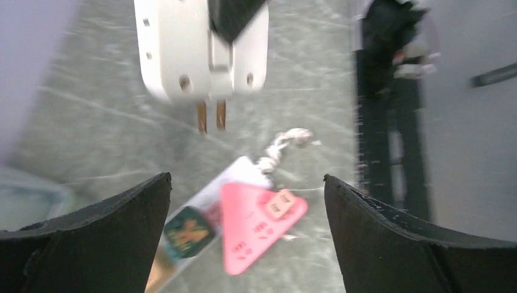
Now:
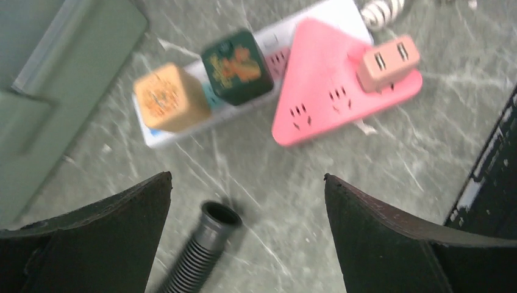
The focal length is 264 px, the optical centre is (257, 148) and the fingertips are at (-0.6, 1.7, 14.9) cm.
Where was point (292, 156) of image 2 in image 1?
[246, 276]
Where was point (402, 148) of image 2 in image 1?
[315, 242]
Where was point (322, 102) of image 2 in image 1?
[253, 236]
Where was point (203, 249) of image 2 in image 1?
out of view
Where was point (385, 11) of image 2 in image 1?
[271, 162]
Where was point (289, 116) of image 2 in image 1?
[235, 252]
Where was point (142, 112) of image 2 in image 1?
out of view
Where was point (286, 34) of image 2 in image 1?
[215, 192]
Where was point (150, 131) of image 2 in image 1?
out of view
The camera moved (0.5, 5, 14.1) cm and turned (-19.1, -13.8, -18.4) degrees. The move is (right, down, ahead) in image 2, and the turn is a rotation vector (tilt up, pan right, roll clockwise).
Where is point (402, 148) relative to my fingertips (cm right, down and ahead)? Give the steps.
Match in image 1: (315, 242)
Lens distortion: small
Corrected for the turn = (315, 242) rotated by (19.1, 13.8, 18.4) degrees = (359, 178)
Shift in x = 359 - 402 = -43 px
Pixels from centre = 359 - 257 = 102 px
Depth = (focal length * move right - pixels from centre * move ahead) / shift = (264 * 0.5 - 102 * 14.1) / (-43) = (132 - 1438.2) / (-43) = -1306.2 / (-43) = 30.4 cm
Right of the camera = (x - centre x) * depth / focal length = (402 - 257) * 30.4 / 264 = 16.7 cm
Down from the camera = (y - centre y) * depth / focal length = (148 - 148) * 30.4 / 264 = 0.0 cm
Offset = (right, down, depth) - fingertips = (16.7, 0.0, 30.4) - (-0.6, 1.7, 14.9) = (17.3, -1.7, 15.5) cm
Between the fingers? no
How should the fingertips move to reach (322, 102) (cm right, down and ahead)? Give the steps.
Match in image 1: (253, 236)
Lens distortion: small
Corrected for the turn = (253, 236) rotated by (19.1, 13.8, 18.4) degrees = (303, 151)
Shift in y = 151 - 102 = 49 px
Pixels from centre = 151 - 148 = 3 px
Depth = (focal length * move down - pixels from centre * move ahead) / shift = (264 * 5 - 3 * 14.1) / 49 = (1320 - 42.3) / 49 = 1277.7 / 49 = 26.1 cm
Right of the camera = (x - centre x) * depth / focal length = (322 - 257) * 26.1 / 264 = 6.4 cm
Down from the camera = (y - centre y) * depth / focal length = (102 - 148) * 26.1 / 264 = -4.5 cm
Offset = (right, down, depth) - fingertips = (6.4, -4.5, 26.1) - (-0.6, 1.7, 14.9) = (7.0, -6.2, 11.2) cm
Between the fingers? no
